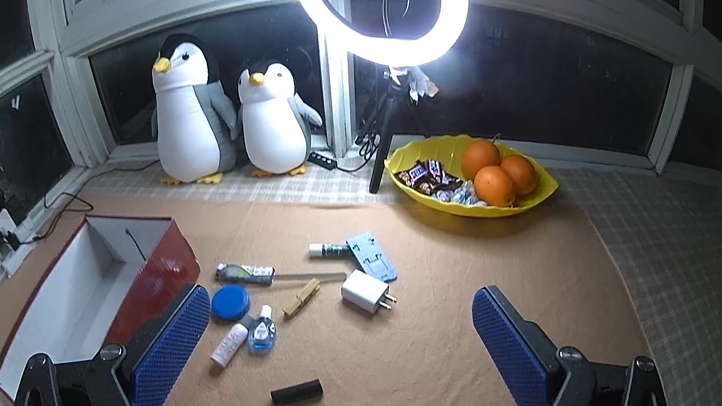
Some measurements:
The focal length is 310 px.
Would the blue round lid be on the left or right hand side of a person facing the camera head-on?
right

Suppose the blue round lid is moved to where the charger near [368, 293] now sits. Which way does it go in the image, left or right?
right

